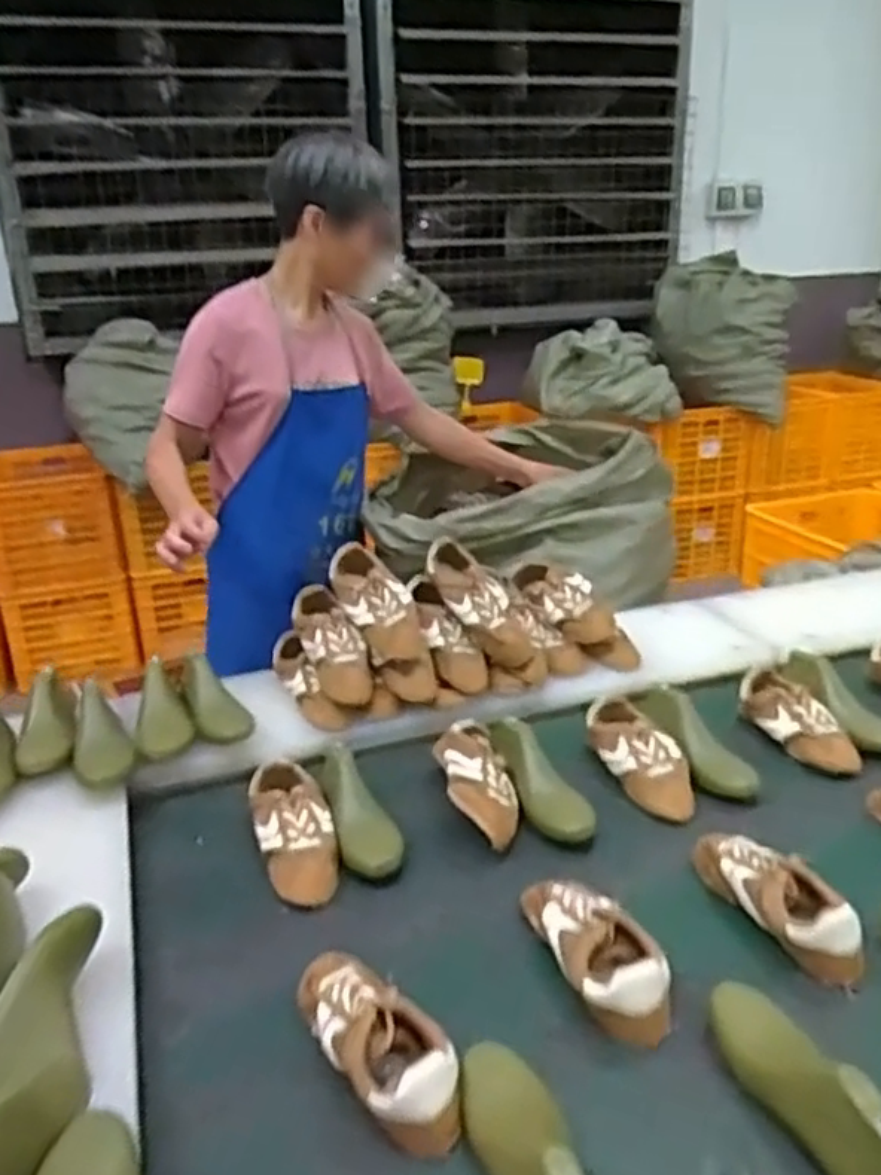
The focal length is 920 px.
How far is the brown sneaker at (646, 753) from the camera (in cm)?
122.8
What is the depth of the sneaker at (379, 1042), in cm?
80.5
